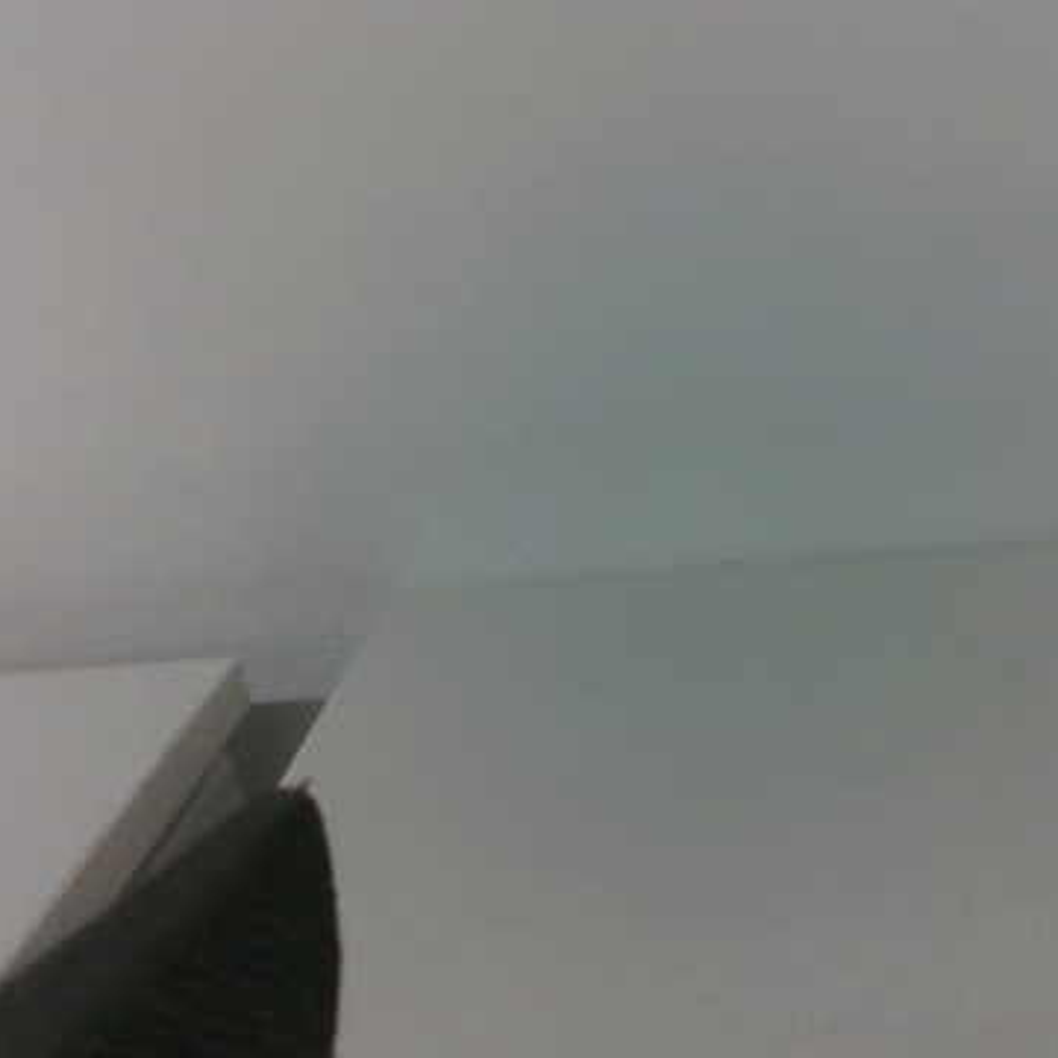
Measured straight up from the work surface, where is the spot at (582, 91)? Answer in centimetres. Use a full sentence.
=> Relative to the work surface, the height of the spot at (582, 91) is 23.2 cm.
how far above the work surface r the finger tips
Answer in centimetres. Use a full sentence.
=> The fingertips are 19.7 cm off the work surface.
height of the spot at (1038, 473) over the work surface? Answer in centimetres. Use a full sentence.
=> Relative to the work surface, the height of the spot at (1038, 473) is 3.4 cm.
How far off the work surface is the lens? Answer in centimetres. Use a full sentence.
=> The lens's height over the work surface is 26.8 cm.
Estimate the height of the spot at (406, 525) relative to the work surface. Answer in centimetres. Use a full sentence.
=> Relative to the work surface, the height of the spot at (406, 525) is 3.6 cm.
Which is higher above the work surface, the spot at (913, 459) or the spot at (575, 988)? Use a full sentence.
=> Of the spot at (913, 459) and the spot at (575, 988), the spot at (913, 459) is higher.
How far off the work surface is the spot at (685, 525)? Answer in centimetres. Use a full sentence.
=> Relative to the work surface, the height of the spot at (685, 525) is 2.3 cm.
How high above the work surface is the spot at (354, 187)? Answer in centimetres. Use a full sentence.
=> Measured up from the work surface, the spot at (354, 187) is at 20.2 cm.
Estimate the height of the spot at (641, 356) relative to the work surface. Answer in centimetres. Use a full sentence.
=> Measured up from the work surface, the spot at (641, 356) is at 11.2 cm.
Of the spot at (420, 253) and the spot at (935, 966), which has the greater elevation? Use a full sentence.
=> Of the spot at (420, 253) and the spot at (935, 966), the spot at (420, 253) is higher.
